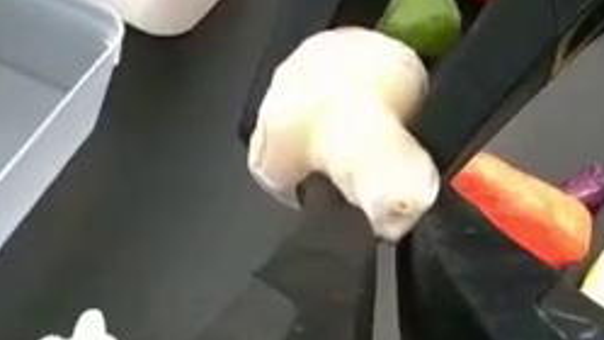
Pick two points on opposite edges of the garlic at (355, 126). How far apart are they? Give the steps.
Physical size ≈ 2.4 cm
Endpoints: (264, 94), (422, 150)
Size in pixels = √((422 - 264)² + (150 - 94)²) = 168 px
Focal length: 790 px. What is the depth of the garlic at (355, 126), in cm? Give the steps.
Distance = focal length · physical size / size in pixels = 790 · 2.4 / 168 = 11.3 cm
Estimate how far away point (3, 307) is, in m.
0.34
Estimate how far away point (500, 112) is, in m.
0.11
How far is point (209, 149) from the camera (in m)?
0.43
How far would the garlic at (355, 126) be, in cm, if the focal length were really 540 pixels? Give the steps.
Distance = focal length · physical size / size in pixels = 540 · 2.4 / 168 = 7.7 cm
